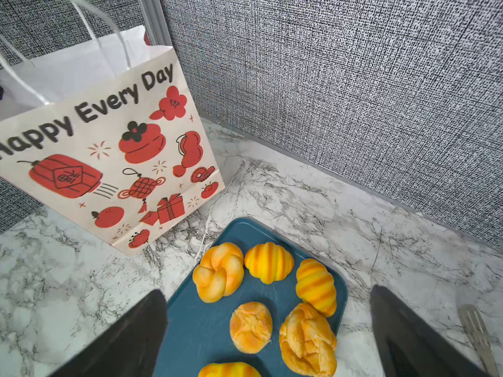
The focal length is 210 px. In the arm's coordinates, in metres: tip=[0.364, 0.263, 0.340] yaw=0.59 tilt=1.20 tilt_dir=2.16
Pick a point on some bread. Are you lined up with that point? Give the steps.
Bread: at (269, 263)
Where the gripper would land if lowered straight down: (266, 364)
Offset right in the picture: about 0.003 m
Offset up in the picture: about 0.130 m
Picture right, in the arm's axes = (cos(yaw), sin(yaw)) = (cos(0.59), sin(0.59)) = (0.831, 0.556)
Picture up, in the arm's axes = (-sin(yaw), cos(yaw)) = (-0.556, 0.831)
Move = offset right * picture right + offset up * picture up = 0.003 * (0.831, 0.556) + 0.130 * (-0.556, 0.831) = (-0.070, 0.110) m
Target = tip + move = (0.364, 0.263) + (-0.070, 0.110) = (0.294, 0.373) m
Length of the move = sqrt((-0.070)^2 + 0.110^2) = 0.130 m
Lined up (within 0.02 m)? 0.130 >= 0.02, so no
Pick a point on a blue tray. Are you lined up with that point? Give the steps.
Blue tray: at (202, 332)
Where the gripper would land if lowered straight down: (266, 364)
Offset right in the picture: about -0.109 m
Offset up in the picture: about 0.038 m
Picture right, in the arm's axes = (cos(yaw), sin(yaw)) = (cos(0.59), sin(0.59)) = (0.831, 0.556)
Picture up, in the arm's axes = (-sin(yaw), cos(yaw)) = (-0.556, 0.831)
Move = offset right * picture right + offset up * picture up = -0.109 * (0.831, 0.556) + 0.038 * (-0.556, 0.831) = (-0.112, -0.029) m
Target = tip + move = (0.364, 0.263) + (-0.112, -0.029) = (0.252, 0.234) m
Length of the move = sqrt((-0.112)^2 + (-0.029)^2) = 0.116 m
Lined up (within 0.02 m)? 0.116 >= 0.02, so no
